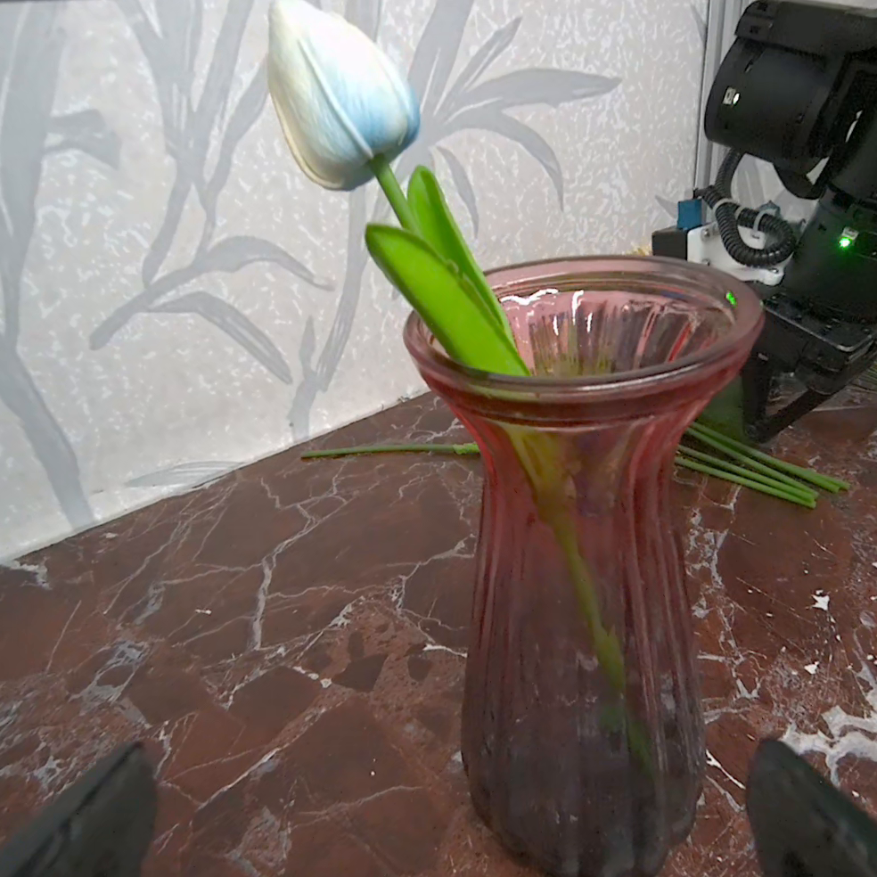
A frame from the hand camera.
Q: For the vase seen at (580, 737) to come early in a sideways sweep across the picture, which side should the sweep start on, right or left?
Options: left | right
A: right
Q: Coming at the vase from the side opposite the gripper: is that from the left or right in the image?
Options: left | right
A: right
